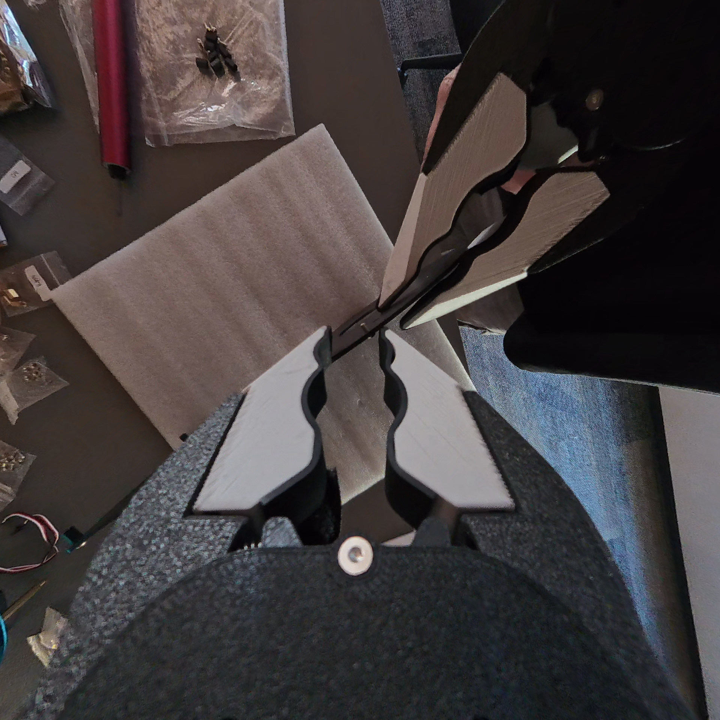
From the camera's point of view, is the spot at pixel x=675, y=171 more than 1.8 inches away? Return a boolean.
true
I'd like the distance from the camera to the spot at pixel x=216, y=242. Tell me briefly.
Depth: 10.7 inches.
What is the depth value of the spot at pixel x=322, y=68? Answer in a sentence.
The spot at pixel x=322, y=68 sits about 10.3 inches away.
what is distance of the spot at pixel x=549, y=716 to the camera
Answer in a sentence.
It's 1.4 inches away.
